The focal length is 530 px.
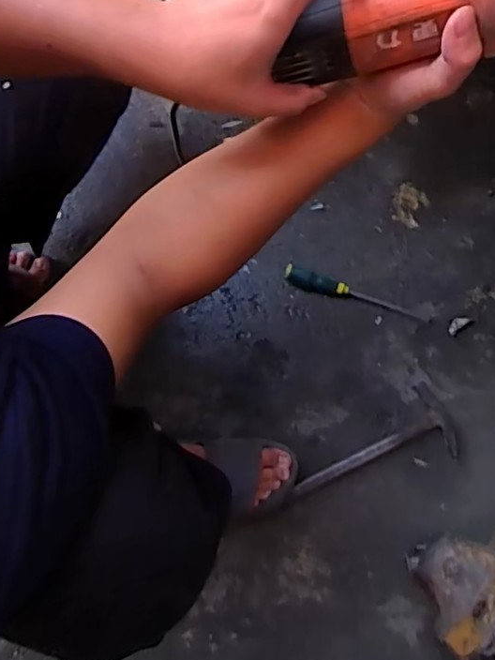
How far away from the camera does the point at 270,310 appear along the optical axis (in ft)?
2.861

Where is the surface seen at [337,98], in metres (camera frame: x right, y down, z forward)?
(0.070, -0.181, 0.414)

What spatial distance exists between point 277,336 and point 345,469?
23.2cm

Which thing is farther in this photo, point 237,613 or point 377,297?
point 377,297

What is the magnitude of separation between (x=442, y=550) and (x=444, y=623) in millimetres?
94

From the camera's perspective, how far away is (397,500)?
795 millimetres

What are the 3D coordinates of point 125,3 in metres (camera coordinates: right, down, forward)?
(-0.080, -0.213, 0.347)

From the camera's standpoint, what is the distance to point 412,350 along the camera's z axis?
861 mm

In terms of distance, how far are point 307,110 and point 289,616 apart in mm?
721

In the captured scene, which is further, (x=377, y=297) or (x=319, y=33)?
(x=377, y=297)

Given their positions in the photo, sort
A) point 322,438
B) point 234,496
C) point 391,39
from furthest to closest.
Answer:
point 322,438
point 234,496
point 391,39

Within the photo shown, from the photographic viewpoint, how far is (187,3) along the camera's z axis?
13.65 inches

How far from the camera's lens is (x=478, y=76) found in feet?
3.223

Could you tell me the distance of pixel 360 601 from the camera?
2.480 feet

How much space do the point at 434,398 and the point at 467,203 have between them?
343mm

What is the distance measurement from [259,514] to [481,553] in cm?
30.9

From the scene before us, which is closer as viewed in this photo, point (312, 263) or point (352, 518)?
point (352, 518)

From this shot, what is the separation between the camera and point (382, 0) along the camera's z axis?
335 mm

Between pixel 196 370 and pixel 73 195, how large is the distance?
379mm

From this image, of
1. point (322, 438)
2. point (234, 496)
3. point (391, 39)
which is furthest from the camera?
point (322, 438)

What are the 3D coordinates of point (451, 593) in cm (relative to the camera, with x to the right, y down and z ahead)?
(27.2, 35.2, 71.2)

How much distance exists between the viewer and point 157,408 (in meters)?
0.846

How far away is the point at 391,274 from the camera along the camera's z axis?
2.848 ft
